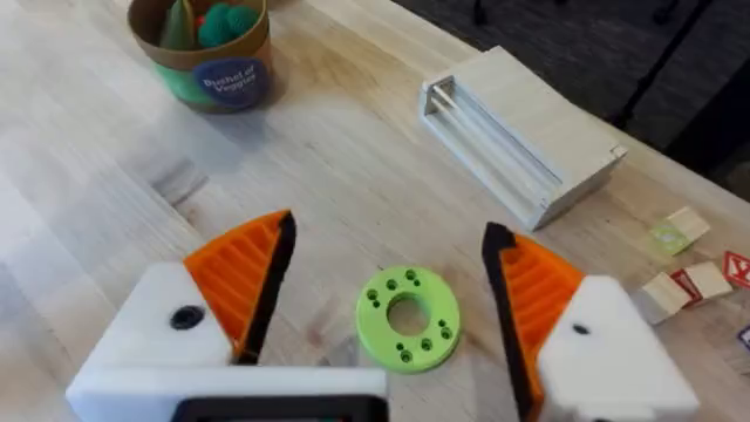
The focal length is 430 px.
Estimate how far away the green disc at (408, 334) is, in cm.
35.6
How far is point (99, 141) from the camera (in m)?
0.466
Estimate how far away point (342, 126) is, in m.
0.487
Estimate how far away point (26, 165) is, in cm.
44.7
